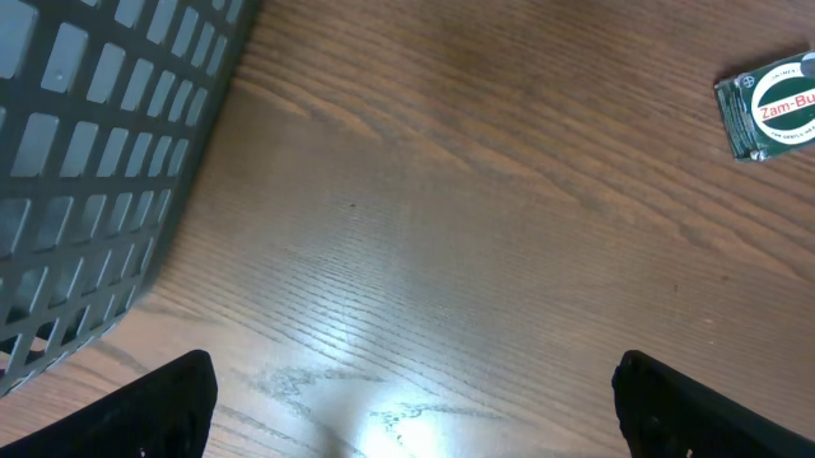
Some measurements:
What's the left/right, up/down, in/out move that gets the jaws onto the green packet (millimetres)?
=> 247mm to the right, 30mm up and 227mm forward.
